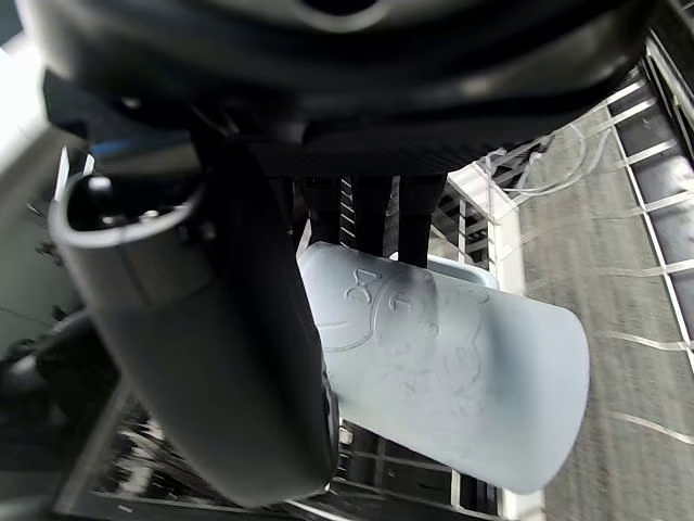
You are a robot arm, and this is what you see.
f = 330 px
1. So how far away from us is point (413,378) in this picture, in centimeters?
About 10.4 centimeters.
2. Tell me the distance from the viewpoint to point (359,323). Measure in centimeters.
About 11.3 centimeters.
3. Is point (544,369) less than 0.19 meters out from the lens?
Yep.
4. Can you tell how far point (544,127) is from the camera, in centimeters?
About 6.2 centimeters.
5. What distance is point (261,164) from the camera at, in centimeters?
About 7.8 centimeters.
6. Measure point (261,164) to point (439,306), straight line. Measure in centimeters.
About 7.3 centimeters.
